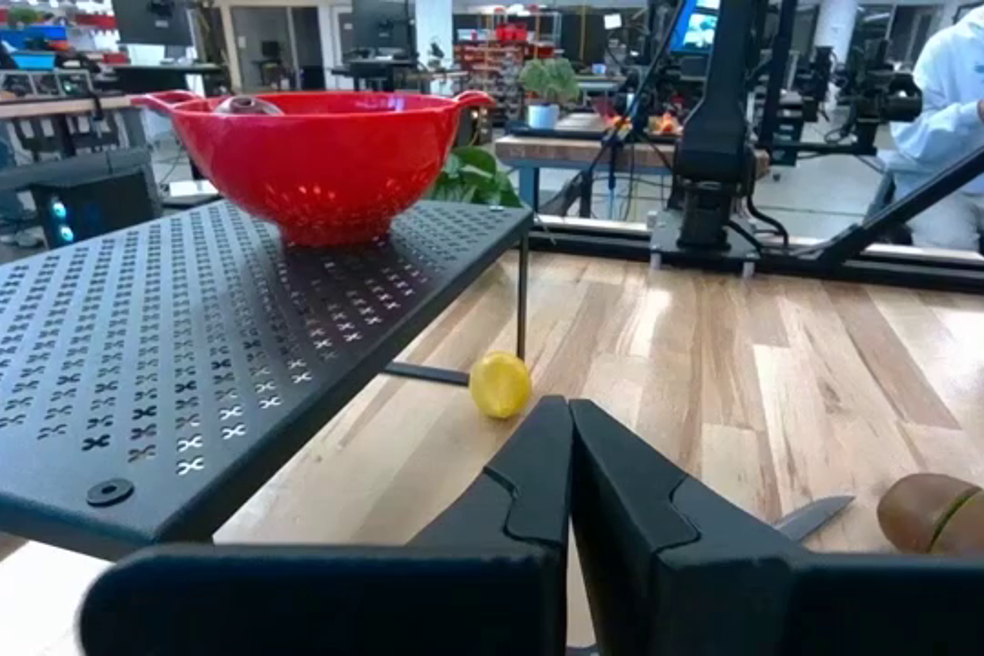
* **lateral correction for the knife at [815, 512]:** right
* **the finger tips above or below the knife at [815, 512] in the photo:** above
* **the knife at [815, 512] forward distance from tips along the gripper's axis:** 0.175m
